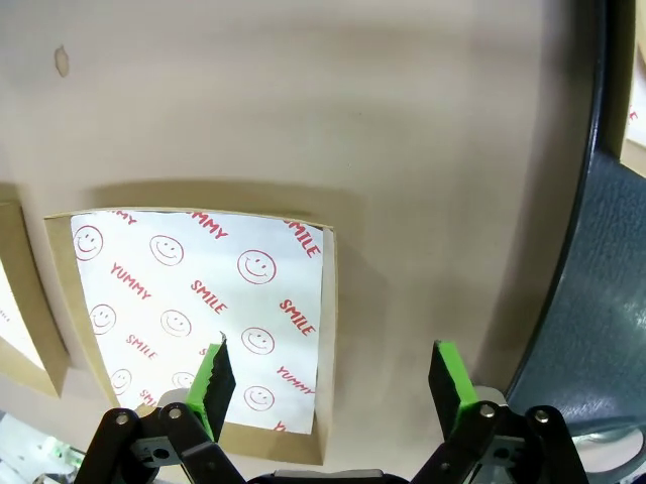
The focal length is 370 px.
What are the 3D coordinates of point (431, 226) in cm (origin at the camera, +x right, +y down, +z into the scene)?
(4.3, -1.0, 14.6)

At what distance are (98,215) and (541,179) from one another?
196 millimetres

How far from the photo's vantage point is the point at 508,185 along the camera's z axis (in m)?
0.14

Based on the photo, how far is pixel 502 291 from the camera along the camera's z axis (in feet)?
0.52

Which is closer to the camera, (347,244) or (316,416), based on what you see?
(347,244)

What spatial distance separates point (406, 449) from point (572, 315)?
0.14 metres

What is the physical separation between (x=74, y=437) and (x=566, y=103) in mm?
450

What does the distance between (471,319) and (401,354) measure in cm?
3.9

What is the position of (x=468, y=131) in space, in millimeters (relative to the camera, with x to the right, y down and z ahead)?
(54, -45, 128)

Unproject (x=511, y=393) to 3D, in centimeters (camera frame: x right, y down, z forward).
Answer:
(10.1, 7.9, 17.4)

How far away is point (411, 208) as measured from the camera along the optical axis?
143 millimetres

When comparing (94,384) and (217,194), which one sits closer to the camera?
(217,194)

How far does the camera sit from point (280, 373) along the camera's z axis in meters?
0.18

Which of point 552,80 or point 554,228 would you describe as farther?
point 554,228

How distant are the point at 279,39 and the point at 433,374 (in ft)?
0.45

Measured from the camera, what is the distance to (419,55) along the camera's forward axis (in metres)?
0.12

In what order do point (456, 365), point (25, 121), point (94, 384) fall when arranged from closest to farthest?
1. point (456, 365)
2. point (25, 121)
3. point (94, 384)

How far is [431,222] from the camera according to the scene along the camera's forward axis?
14.5 cm

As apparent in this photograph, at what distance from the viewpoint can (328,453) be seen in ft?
0.72

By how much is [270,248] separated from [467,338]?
0.10 metres

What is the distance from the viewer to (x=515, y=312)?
162 mm

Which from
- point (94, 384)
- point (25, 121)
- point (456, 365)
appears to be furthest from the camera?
point (94, 384)

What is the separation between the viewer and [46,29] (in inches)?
4.51
